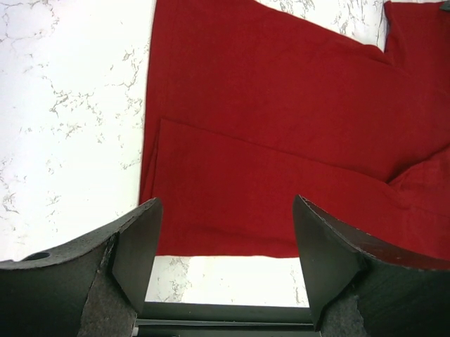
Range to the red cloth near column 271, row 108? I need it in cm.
Roughly 38 centimeters from the viewpoint.

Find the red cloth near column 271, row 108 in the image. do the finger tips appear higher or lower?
In the image, the finger tips appear lower than the red cloth near column 271, row 108.

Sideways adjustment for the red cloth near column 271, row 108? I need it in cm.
It's 6 centimeters to the right.

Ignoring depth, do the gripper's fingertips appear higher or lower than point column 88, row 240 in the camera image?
The gripper's fingertips are higher in the camera image.

